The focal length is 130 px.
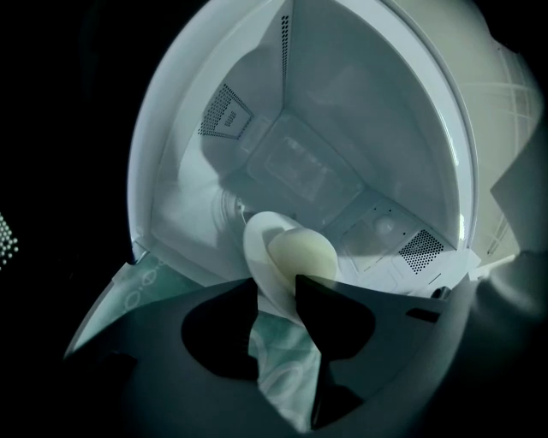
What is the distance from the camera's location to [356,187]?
310 mm

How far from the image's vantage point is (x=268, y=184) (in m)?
0.321

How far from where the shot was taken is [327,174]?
1.003ft

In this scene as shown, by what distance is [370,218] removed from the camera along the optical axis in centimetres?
24.7

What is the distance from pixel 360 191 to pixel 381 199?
75 mm

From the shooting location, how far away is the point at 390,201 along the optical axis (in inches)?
8.71

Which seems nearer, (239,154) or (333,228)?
(239,154)

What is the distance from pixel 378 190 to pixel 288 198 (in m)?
0.224

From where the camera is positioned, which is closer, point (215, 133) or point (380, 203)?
point (215, 133)

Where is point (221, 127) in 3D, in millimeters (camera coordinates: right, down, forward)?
(-69, -114, 139)

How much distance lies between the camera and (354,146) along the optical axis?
0.206m

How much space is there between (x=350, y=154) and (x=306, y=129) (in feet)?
0.365

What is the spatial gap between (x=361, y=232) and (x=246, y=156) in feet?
1.009

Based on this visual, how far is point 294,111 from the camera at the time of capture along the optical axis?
0.221 m

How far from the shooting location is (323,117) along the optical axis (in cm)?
18.6

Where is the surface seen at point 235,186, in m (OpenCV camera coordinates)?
(-0.068, -0.049, 0.209)

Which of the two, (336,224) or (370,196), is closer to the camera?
(370,196)

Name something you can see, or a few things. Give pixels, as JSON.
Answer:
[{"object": "white plate", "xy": [256, 244]}, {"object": "food", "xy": [302, 255]}, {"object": "microwave", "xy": [342, 111]}]
